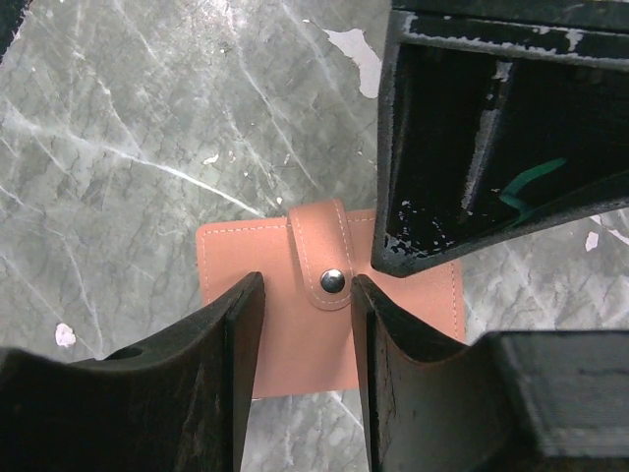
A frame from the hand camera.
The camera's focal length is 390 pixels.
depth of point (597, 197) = 3.4 in.
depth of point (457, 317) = 6.1 in.
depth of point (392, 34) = 3.2 in.
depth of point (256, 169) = 6.5 in.
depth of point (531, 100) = 3.3 in.
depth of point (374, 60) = 6.3 in.
